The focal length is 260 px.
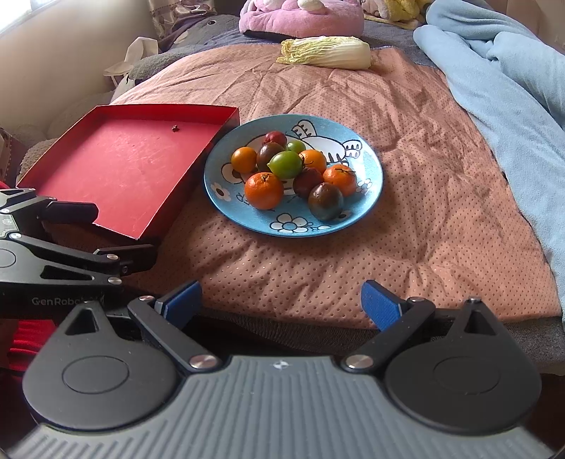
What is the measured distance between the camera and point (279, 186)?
270mm

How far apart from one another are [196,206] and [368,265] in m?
0.186

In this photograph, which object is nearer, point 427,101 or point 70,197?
point 70,197

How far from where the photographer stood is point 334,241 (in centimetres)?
24.7

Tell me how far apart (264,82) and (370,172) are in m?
0.304

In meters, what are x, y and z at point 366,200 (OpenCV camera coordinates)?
(0.090, -0.022, 0.271)

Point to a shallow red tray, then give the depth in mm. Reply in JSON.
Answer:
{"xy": [120, 169], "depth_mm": 324}

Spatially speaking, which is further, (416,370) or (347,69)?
(347,69)

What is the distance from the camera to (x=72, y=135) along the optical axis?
0.364 m

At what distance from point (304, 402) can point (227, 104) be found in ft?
1.483

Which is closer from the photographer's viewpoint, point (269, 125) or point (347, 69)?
point (269, 125)

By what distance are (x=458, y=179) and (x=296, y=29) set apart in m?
0.536

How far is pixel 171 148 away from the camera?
346mm

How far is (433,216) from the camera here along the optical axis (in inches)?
10.60

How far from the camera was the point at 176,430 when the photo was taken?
3.3 cm

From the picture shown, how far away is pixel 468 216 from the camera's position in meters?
0.253

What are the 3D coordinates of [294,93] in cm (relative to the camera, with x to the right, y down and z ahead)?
(2.2, -22.6, 42.9)

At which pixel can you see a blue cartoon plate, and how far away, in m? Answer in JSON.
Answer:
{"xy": [371, 197], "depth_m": 0.264}

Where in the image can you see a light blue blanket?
(511, 88)

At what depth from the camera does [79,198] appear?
293 mm

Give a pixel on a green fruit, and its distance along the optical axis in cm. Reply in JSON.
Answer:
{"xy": [285, 164], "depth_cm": 26.5}

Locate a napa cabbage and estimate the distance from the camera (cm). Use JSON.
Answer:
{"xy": [327, 52], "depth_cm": 46.8}
